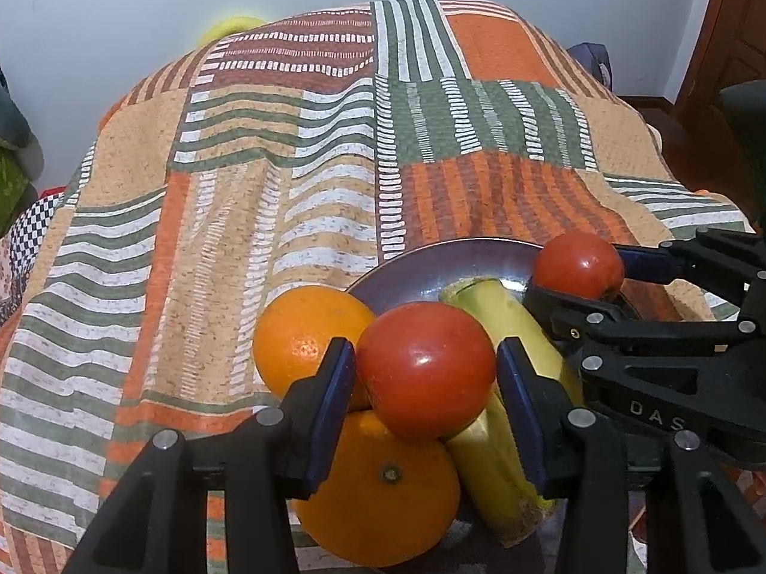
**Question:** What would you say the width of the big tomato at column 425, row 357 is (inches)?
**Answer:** 1.7

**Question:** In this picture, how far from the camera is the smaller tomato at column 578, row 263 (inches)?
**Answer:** 6.5

